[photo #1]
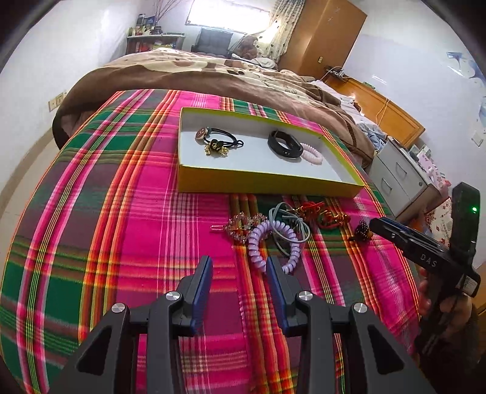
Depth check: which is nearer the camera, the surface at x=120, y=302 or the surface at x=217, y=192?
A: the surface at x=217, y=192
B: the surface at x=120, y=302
B
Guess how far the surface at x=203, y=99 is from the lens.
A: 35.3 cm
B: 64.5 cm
A
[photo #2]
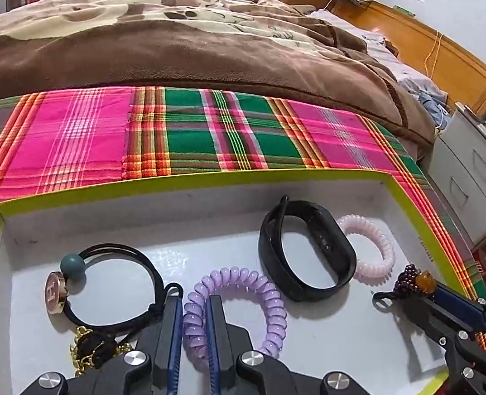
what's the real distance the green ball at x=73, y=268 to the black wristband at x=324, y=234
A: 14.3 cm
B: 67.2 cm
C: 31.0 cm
A
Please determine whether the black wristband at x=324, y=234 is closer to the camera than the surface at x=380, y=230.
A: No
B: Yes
B
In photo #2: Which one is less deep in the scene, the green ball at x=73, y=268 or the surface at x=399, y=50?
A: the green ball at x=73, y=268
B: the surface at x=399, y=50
A
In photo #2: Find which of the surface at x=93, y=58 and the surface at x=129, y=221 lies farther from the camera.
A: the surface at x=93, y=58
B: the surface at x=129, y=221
A
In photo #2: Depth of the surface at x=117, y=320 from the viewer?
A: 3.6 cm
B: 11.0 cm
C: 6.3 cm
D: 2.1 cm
B
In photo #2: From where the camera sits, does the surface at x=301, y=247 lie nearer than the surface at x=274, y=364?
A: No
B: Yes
A
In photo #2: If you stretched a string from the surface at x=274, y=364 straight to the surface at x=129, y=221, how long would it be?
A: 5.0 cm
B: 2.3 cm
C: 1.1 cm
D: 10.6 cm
D
